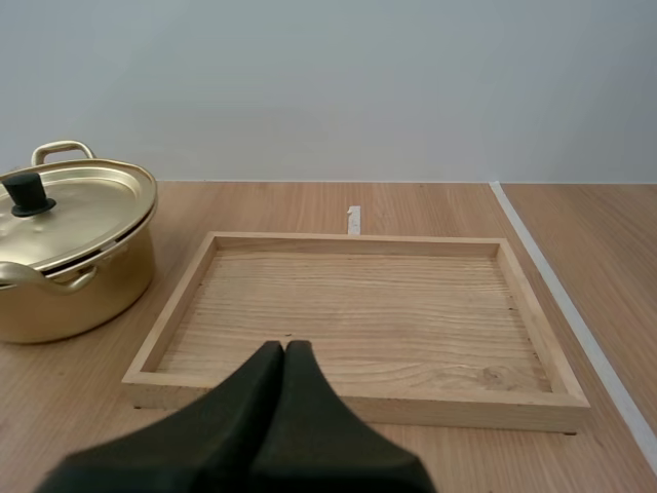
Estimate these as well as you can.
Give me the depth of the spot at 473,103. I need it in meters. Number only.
0.419

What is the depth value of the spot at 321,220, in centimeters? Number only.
41.3

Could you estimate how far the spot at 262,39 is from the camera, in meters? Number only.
0.394

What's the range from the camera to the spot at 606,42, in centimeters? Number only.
37.7

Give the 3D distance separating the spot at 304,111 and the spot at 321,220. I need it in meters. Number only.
0.125

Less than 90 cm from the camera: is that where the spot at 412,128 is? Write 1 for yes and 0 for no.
1

